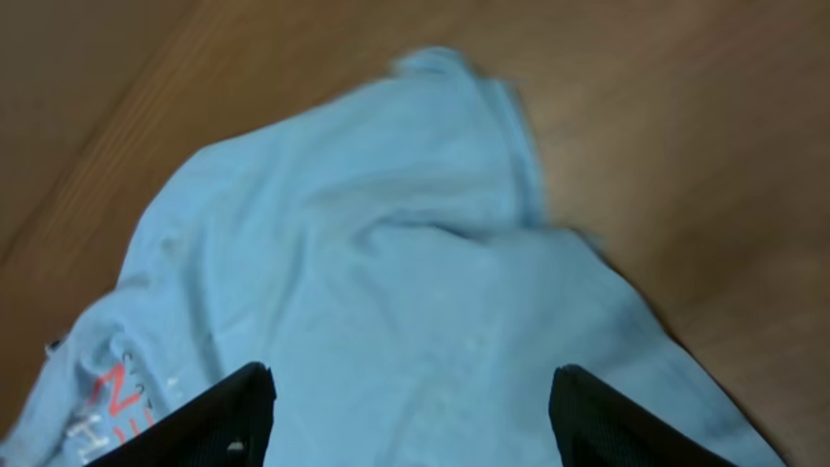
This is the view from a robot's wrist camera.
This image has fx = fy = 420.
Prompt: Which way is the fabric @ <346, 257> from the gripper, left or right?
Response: Left

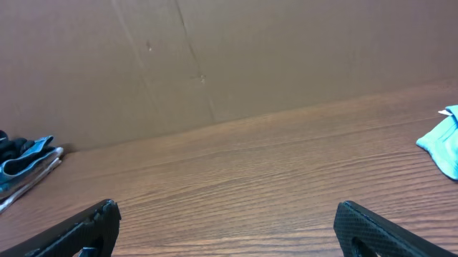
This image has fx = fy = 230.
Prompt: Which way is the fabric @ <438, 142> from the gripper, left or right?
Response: Right

